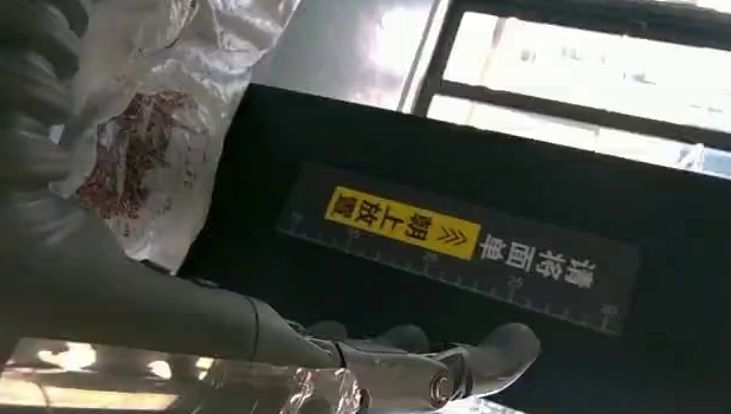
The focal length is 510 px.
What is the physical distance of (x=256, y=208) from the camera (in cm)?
33.0

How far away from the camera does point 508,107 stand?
254.7cm

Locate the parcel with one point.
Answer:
(162,104)

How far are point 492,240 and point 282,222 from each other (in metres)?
0.129

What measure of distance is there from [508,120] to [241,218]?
93.71 inches

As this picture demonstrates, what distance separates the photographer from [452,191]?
29.2 centimetres

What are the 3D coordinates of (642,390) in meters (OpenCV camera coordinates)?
(0.130, 0.086, 0.228)

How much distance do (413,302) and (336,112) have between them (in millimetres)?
135

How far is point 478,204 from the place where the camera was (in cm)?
28.4

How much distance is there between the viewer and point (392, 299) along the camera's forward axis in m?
0.282

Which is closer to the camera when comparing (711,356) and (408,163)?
(711,356)

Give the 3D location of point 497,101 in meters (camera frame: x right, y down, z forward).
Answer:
(0.677, -0.542, 2.566)

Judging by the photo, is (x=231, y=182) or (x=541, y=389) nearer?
(x=541, y=389)

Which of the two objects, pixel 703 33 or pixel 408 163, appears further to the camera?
pixel 703 33

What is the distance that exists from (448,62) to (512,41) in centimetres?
34.6

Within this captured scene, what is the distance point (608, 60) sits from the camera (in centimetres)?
242.3

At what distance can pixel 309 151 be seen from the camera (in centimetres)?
33.3

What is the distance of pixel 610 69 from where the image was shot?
2414 millimetres
